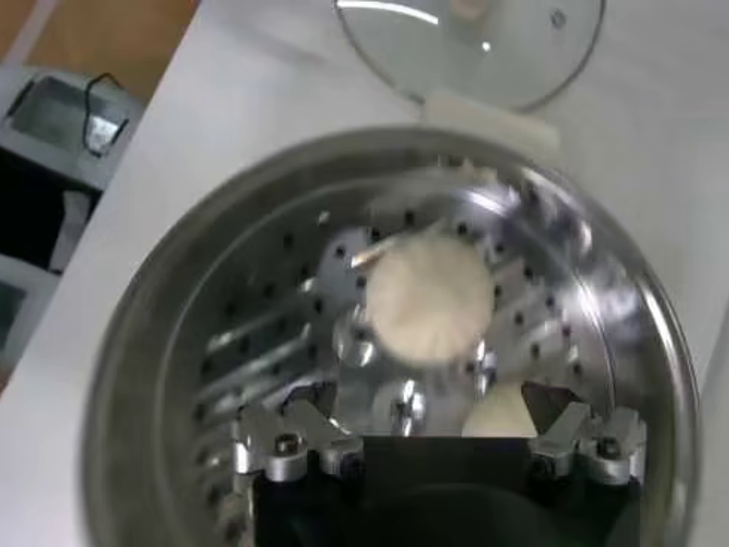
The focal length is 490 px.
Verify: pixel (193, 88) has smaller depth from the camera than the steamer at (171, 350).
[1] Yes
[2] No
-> [2]
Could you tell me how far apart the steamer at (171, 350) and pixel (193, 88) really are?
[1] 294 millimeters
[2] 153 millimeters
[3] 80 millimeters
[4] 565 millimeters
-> [1]
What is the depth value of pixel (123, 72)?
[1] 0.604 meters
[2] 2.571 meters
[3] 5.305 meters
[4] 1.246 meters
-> [4]
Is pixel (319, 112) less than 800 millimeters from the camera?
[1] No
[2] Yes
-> [2]
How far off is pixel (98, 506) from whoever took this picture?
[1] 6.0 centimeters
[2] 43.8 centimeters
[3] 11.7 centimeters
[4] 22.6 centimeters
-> [4]
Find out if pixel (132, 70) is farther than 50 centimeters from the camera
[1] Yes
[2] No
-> [1]
